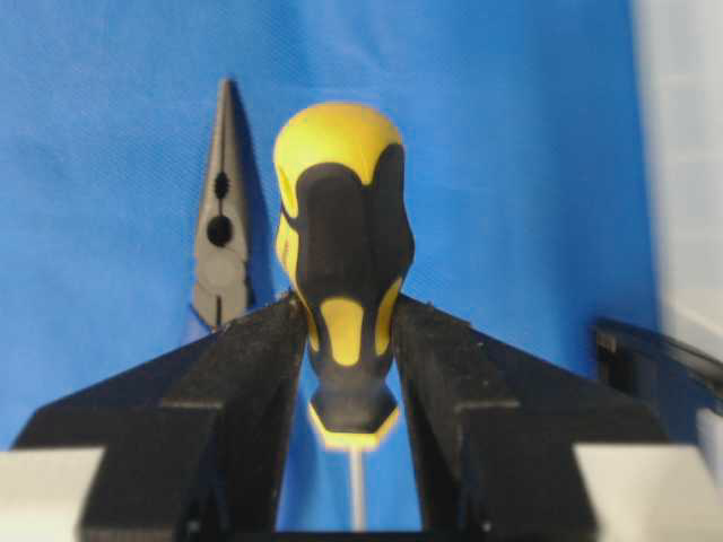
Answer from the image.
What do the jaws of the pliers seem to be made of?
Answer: Dark grey metal
So how far away from us is the point at <318, 490> in this picture?
Answer: 26.5 cm
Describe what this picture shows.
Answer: Two dark gripper fingers are at a yellow and black screwdriver handle, with a pair of pliers lying beside it on a blue surface.
